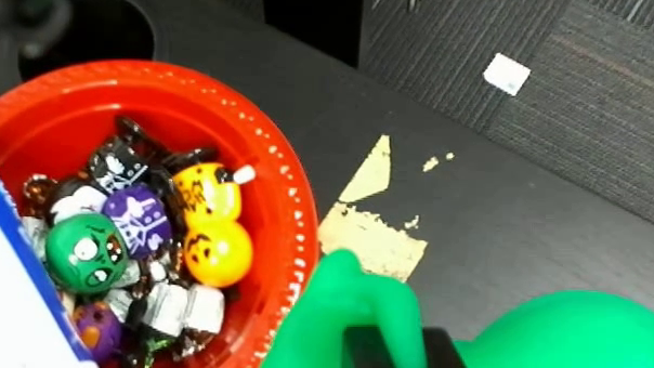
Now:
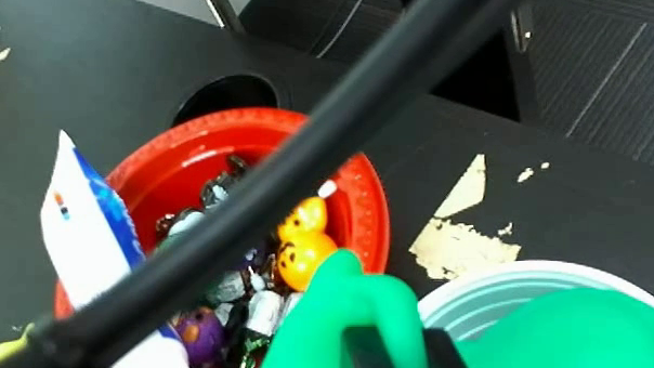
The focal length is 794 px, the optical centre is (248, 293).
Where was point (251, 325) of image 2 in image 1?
[157, 324]
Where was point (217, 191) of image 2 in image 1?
[110, 162]
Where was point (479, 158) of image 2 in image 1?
[383, 140]
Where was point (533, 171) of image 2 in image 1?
[438, 161]
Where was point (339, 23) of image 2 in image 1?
out of view
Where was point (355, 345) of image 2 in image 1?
on the gripper
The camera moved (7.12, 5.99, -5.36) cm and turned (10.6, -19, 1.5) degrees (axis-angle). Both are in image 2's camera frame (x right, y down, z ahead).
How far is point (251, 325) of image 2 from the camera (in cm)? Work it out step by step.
In image 1: (157, 324)
Lens distortion: small
With the camera's turn undone = (157, 324) rotated by (-10.6, 19, -1.5) degrees = (428, 476)
Disparity in x = 428 - 251 = 177 px
Pixels from centre = 428 - 248 = 180 px
Depth = (focal length * move right - pixels from centre * move ahead) / disparity = (794 * 7.12 - 180 * (-5.36)) / 177 = (5653.28 - (-964.8)) / 177 = 6618.08 / 177 = 37.4 cm
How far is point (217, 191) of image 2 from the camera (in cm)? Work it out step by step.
In image 1: (110, 162)
Lens distortion: small
With the camera's turn undone = (110, 162) rotated by (-10.6, 19, -1.5) degrees = (375, 312)
Disparity in x = 375 - 217 = 158 px
Pixels from centre = 375 - 248 = 127 px
Depth = (focal length * move right - pixels from centre * move ahead) / disparity = (794 * 7.12 - 127 * (-5.36)) / 158 = (5653.28 - (-680.72)) / 158 = 6334 / 158 = 40.1 cm
